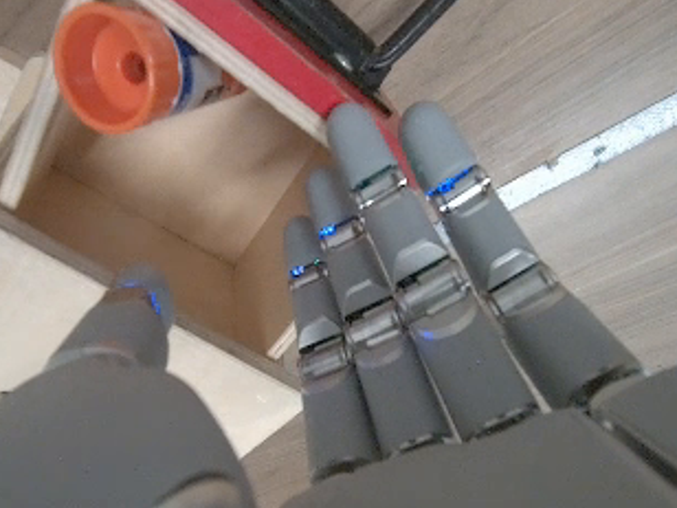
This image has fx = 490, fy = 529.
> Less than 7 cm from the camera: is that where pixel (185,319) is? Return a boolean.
false
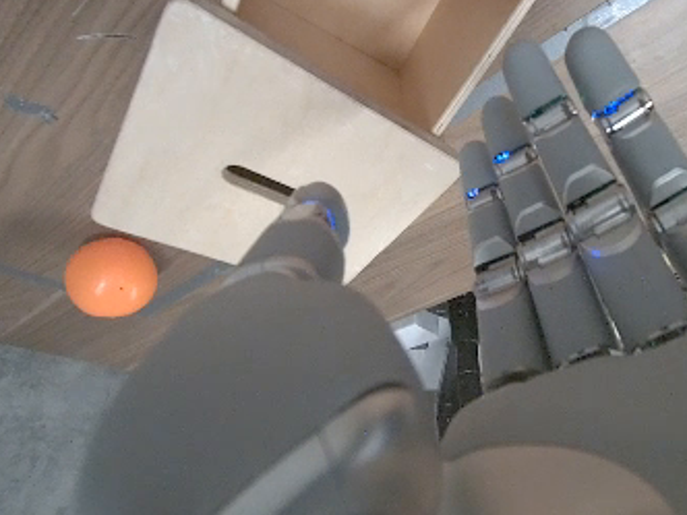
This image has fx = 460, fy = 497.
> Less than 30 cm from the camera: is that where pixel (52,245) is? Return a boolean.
false
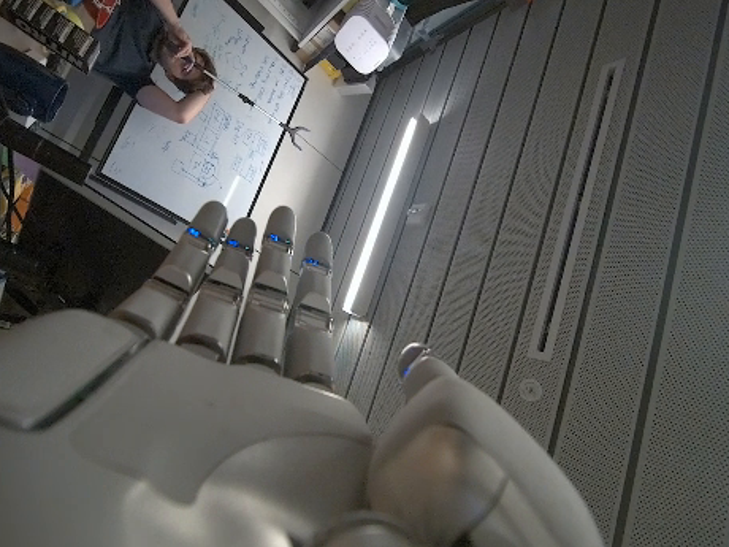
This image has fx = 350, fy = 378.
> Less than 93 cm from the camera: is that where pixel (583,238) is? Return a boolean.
false
